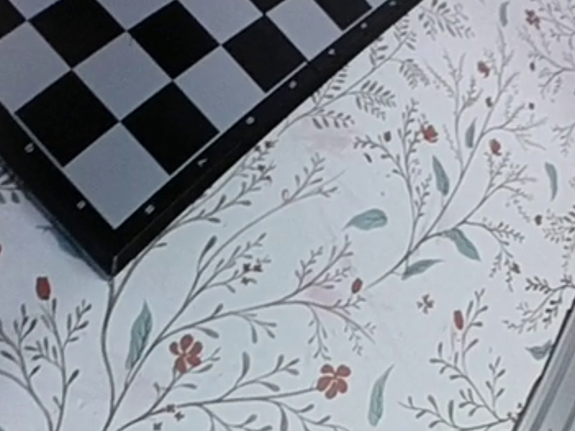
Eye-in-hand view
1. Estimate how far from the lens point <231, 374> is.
237 mm.
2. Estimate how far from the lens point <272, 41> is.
265 mm.
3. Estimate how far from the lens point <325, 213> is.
276 mm.
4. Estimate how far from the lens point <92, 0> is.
229 mm.
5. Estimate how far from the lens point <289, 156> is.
274 mm.
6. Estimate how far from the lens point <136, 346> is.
222 mm.
